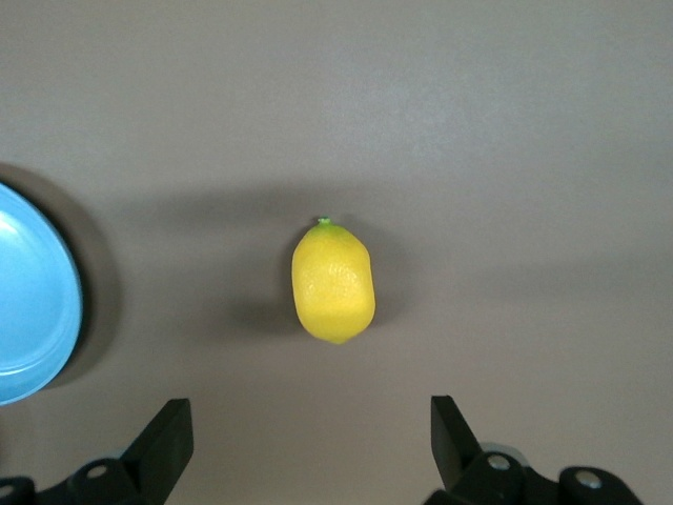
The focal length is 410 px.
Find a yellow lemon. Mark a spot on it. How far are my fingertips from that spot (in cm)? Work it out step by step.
Where the fingertips would meet: at (312, 402), depth ≈ 16.4 cm
Yellow lemon: at (333, 282), depth ≈ 27.2 cm
Ahead = object depth - fingertip depth = 27.2 - 16.4 = 10.8 cm
Right of the fingertips ≈ 0.7 cm
Down from the fingertips ≈ -4.1 cm
Distance = √(ahead² + right² + down²) = √(10.8² + 0.7² + (-4.1)²) = 11.6 cm
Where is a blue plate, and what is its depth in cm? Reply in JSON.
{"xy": [31, 306], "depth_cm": 33.4}
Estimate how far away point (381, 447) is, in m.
0.369
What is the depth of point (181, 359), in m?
0.351
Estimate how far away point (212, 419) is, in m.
0.365
